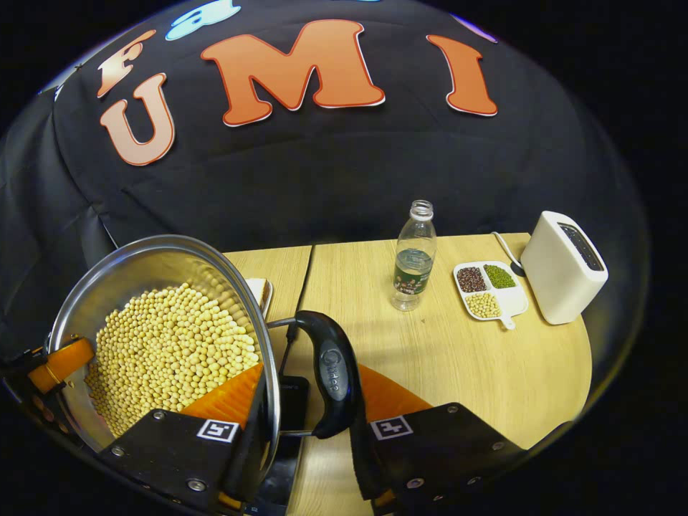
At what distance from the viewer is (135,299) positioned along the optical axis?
176mm

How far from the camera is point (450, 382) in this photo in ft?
0.970

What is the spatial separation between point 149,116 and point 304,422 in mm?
837

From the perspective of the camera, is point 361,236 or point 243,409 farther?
point 361,236

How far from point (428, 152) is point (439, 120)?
0.335ft

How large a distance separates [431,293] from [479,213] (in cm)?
38.5

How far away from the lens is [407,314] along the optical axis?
413 mm

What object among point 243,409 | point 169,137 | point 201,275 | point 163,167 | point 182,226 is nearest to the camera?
point 243,409

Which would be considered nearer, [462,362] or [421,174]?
[462,362]

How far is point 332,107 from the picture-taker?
1.288 feet

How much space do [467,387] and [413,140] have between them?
575 millimetres

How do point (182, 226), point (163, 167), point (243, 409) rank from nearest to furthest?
point (243, 409) < point (163, 167) < point (182, 226)

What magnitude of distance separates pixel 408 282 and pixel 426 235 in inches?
3.78

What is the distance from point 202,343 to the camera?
0.161 m

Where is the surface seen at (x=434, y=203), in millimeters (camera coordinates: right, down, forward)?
(261, -172, 596)

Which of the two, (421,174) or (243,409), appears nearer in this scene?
(243,409)

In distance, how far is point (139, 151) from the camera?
388mm

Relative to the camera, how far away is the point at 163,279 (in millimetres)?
184

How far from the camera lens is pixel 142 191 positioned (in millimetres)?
499

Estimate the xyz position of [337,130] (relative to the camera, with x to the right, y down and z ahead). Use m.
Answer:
(-0.001, -0.324, 0.441)

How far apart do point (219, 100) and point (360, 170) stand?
391 millimetres

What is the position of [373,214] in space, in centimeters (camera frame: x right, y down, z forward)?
(8.6, -13.6, 62.8)

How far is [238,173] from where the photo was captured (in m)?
0.508
